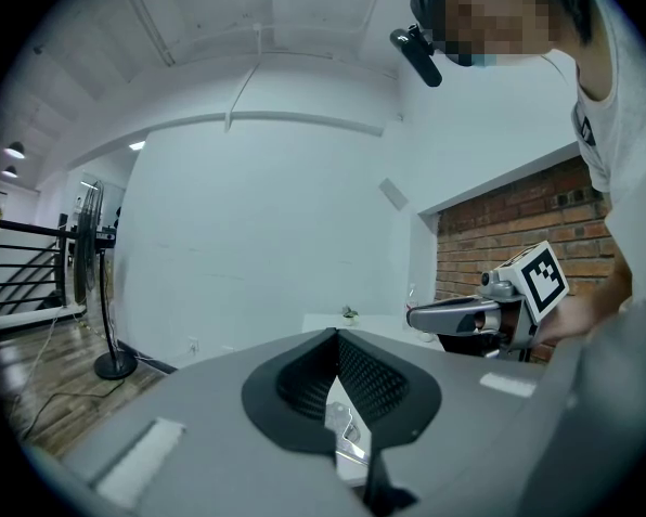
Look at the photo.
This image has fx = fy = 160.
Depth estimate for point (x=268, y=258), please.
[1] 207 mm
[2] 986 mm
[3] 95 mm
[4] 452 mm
[2] 986 mm
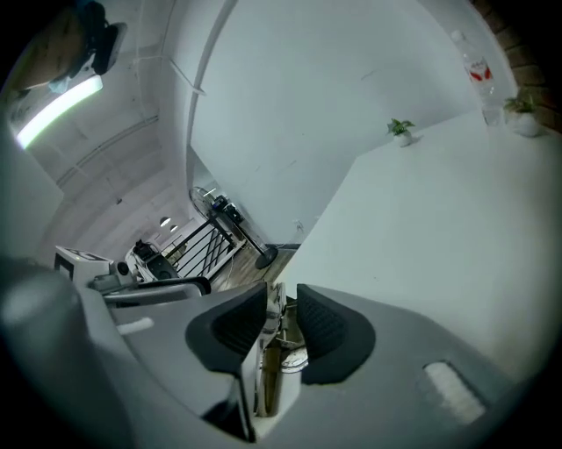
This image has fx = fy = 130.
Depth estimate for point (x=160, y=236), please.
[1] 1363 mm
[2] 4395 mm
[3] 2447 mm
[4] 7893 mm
[2] 4395 mm
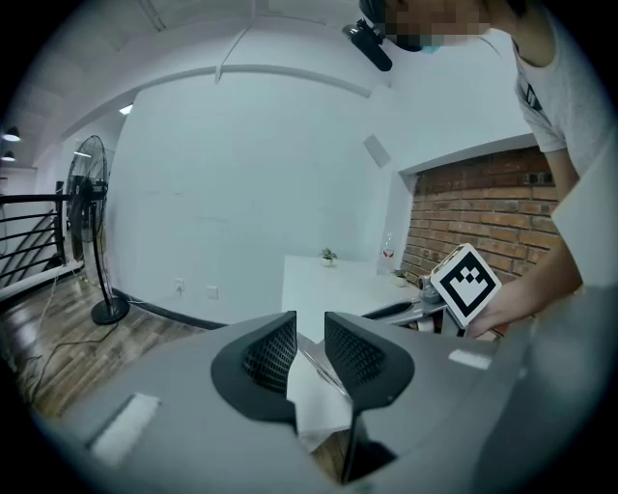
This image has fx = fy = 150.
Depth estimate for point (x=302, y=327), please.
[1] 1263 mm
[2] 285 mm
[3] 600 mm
[2] 285 mm
